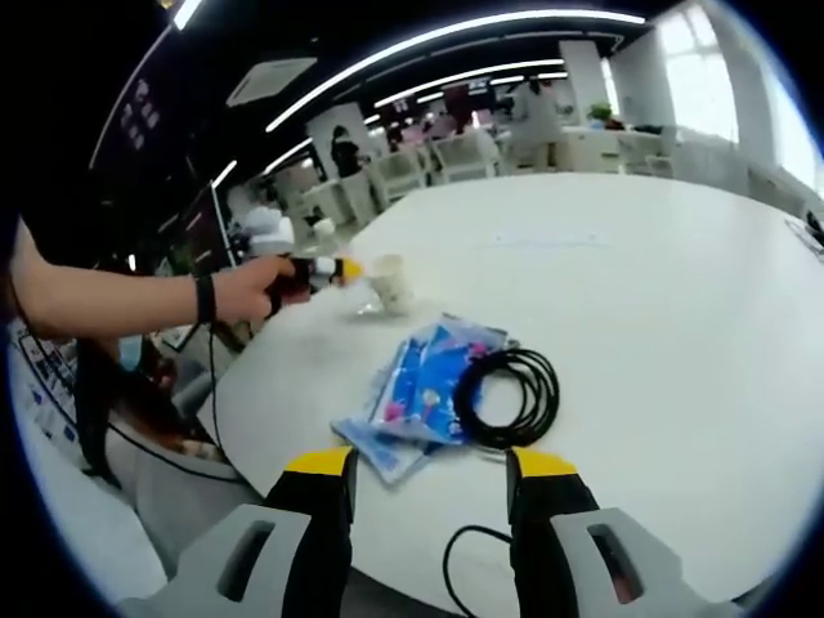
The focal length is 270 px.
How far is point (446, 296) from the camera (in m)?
0.446
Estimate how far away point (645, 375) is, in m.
0.224
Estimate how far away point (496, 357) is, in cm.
28.9
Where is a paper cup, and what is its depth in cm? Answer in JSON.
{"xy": [388, 277], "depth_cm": 39.5}
